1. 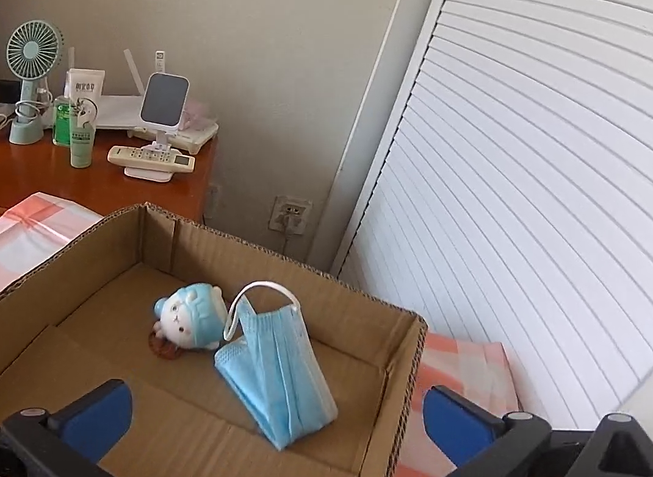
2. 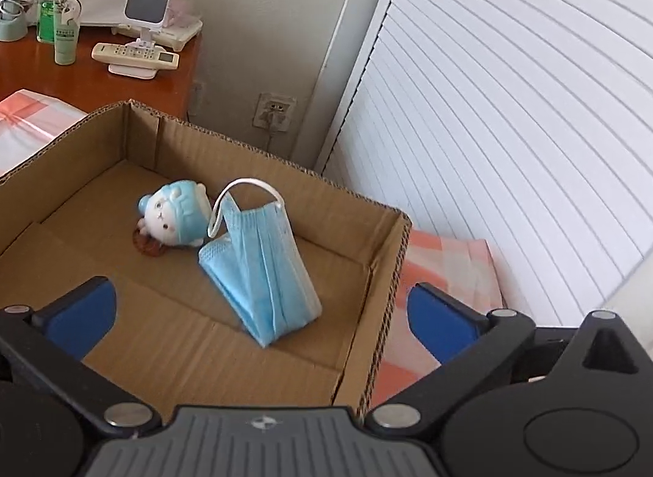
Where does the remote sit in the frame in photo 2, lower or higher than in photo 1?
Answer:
Higher
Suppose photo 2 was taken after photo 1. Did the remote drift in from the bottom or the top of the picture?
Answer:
The bottom
